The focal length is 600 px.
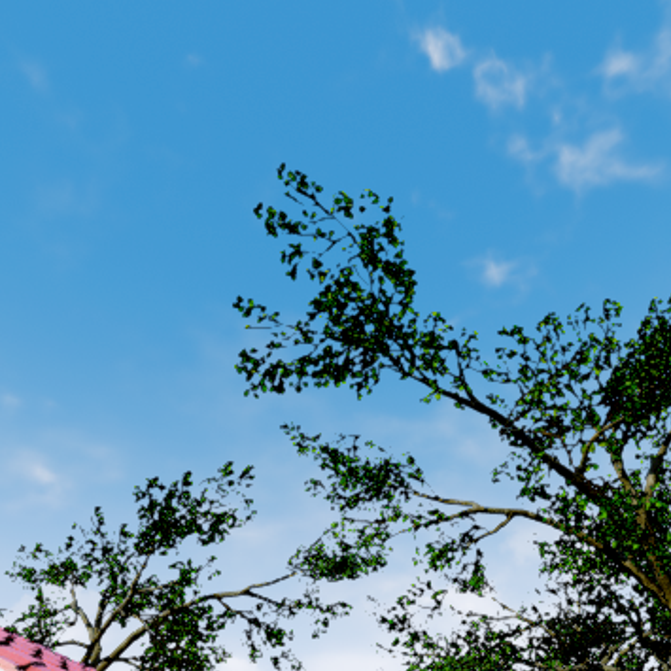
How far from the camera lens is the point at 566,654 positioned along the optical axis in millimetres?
25891

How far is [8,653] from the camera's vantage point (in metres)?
6.06

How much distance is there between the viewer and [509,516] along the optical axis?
14.8m

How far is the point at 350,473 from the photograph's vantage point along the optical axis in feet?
49.9

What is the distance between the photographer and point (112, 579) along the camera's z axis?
75.4ft

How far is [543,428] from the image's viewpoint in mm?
16316
